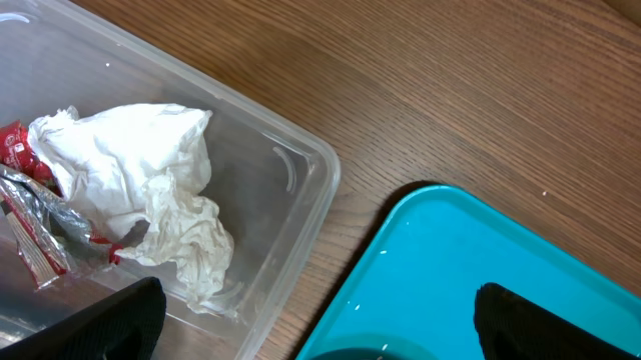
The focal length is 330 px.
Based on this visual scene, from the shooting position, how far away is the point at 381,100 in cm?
28.1

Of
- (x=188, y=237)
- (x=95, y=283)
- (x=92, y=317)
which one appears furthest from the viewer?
(x=95, y=283)

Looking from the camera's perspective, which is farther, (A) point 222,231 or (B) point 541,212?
(B) point 541,212

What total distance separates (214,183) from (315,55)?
138mm

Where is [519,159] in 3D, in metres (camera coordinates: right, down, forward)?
(0.178, -0.020, 0.291)

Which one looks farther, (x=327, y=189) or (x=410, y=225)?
(x=410, y=225)

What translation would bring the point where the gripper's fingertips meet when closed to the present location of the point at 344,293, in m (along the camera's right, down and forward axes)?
(0.021, 0.065, 0.191)

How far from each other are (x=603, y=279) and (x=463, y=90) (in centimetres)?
21.3

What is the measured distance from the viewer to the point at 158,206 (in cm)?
24.2

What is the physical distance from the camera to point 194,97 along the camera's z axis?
0.879ft

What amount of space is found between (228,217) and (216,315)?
89 millimetres

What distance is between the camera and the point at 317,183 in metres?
0.278

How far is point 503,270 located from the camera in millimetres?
296

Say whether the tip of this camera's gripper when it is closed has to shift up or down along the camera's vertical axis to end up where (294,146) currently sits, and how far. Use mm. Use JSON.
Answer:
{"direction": "up", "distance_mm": 63}

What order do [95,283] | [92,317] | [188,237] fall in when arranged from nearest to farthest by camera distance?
[92,317] < [188,237] < [95,283]

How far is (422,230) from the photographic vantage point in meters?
0.288

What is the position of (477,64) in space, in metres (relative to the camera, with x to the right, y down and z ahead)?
(0.136, -0.102, 0.282)

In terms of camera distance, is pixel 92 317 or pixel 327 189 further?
pixel 327 189

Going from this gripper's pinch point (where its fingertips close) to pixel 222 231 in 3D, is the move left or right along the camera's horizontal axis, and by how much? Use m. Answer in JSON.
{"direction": "left", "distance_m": 0.077}

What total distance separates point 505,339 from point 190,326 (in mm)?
278

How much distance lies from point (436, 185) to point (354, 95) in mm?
108

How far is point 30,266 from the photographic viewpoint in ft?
0.685

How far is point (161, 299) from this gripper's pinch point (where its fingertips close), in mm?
45

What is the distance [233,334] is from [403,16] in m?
0.316

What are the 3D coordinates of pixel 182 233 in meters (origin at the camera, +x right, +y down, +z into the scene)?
(-0.108, 0.041, 0.253)

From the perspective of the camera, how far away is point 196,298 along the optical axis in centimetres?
27.0

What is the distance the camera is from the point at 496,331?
8.5cm
